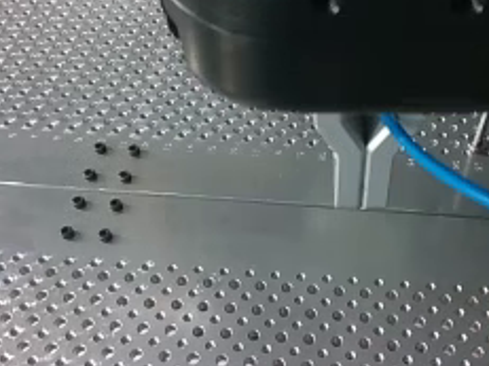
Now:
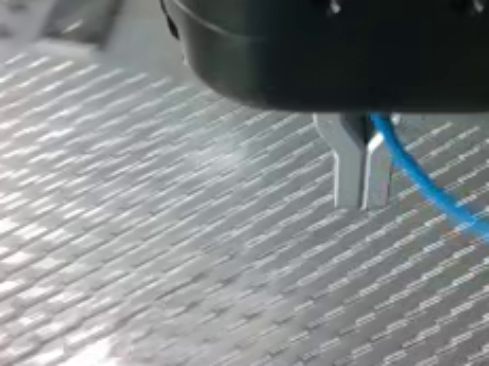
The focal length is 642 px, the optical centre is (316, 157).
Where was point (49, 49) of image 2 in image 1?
out of view
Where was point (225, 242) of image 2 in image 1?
out of view
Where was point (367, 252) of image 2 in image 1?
out of view
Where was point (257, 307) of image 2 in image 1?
out of view
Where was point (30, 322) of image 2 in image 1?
out of view
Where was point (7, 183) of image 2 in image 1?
out of view
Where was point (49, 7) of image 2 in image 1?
out of view
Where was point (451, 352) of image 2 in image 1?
out of view
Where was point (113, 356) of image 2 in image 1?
out of view
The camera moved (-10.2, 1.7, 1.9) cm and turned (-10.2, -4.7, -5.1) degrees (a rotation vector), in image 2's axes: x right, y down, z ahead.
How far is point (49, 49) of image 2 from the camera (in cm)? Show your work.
Same point in image 1: out of view, so can't triangulate
Depth by eye ≈ 52.3 cm
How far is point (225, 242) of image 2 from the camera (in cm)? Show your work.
Same point in image 1: out of view, so can't triangulate
Depth by eye ≈ 43.9 cm
